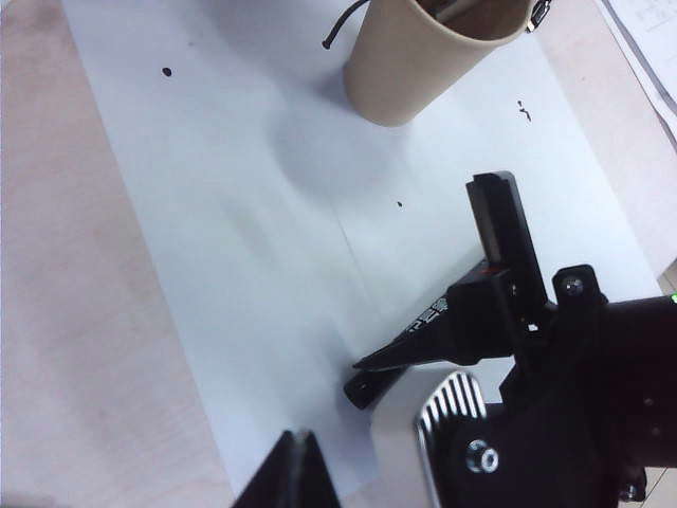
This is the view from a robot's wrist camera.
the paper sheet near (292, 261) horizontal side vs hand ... left
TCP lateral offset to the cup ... 3.7 cm right
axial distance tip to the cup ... 18.1 cm
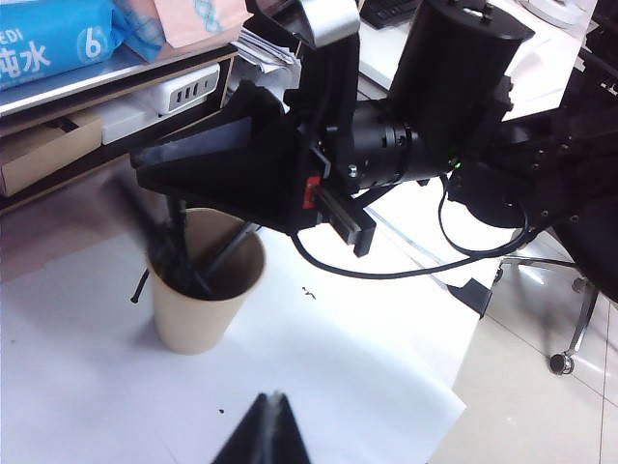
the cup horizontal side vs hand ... left
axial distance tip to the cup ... 15.8 cm
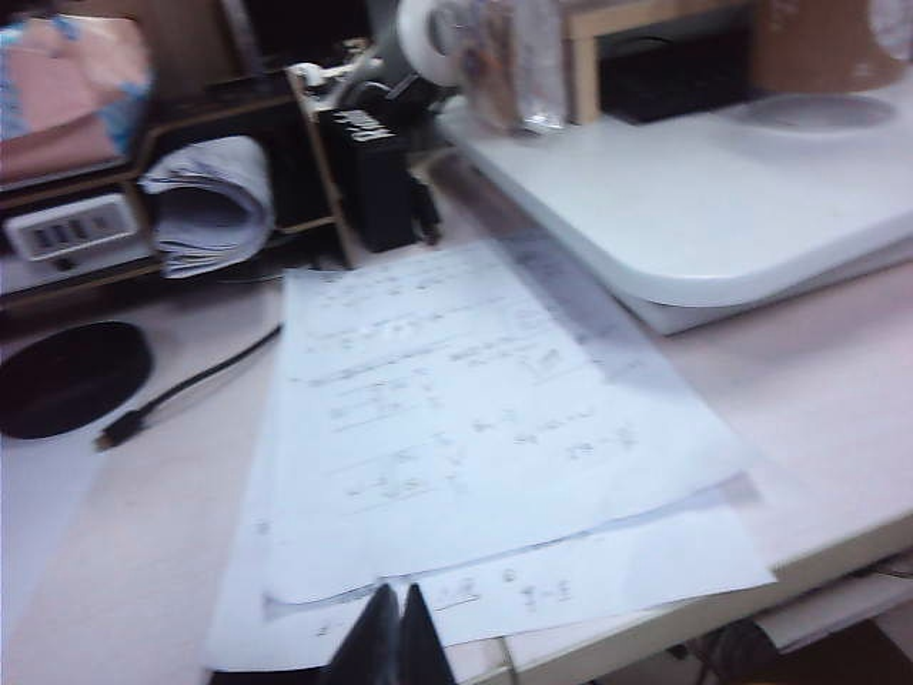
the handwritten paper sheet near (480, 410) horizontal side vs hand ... right
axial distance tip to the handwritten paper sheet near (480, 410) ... 20.8 cm
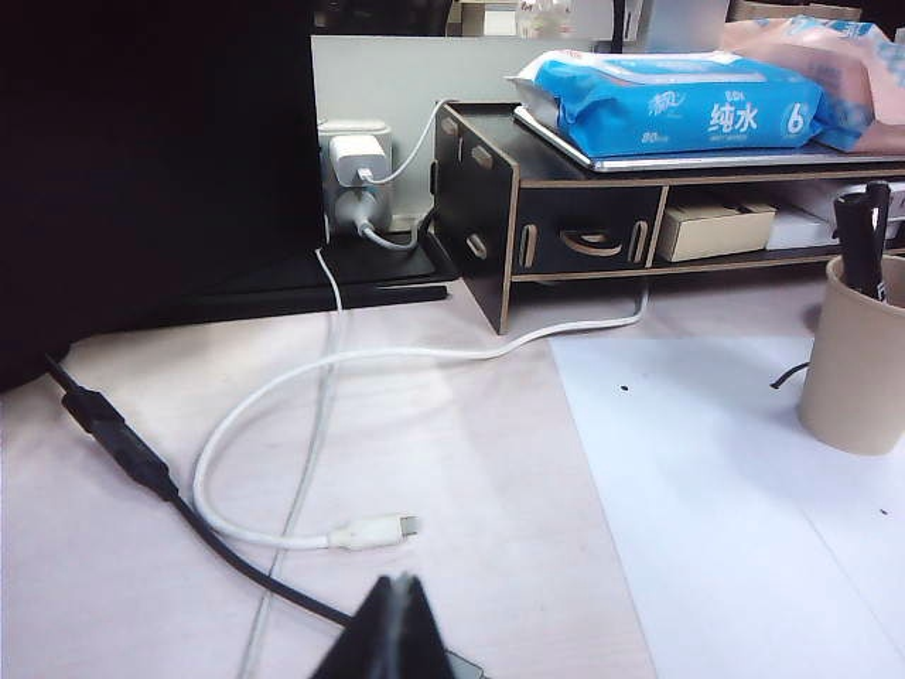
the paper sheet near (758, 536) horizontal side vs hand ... right
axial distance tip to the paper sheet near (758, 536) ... 15.8 cm
